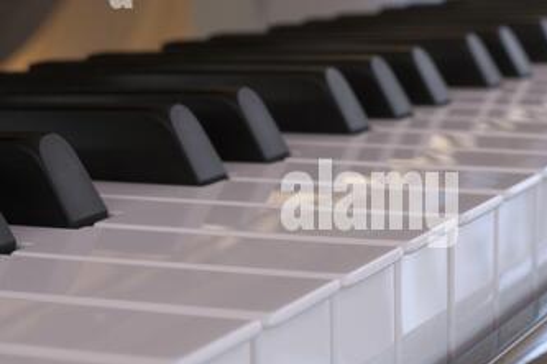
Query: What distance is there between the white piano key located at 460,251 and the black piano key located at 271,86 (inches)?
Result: I'd say 4 in.
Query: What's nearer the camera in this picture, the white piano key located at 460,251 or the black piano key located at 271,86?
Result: The white piano key sits closer.
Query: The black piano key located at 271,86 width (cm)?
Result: Just about 1 cm.
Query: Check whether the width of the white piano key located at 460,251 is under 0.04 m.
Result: yes
